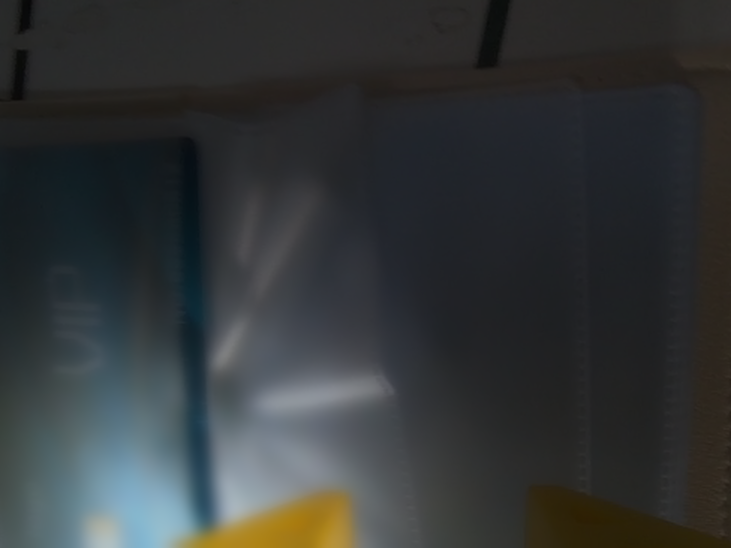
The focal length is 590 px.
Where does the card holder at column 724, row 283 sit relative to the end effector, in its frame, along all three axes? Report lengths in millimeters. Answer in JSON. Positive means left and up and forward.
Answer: {"left_mm": -45, "up_mm": 34, "forward_mm": 16}
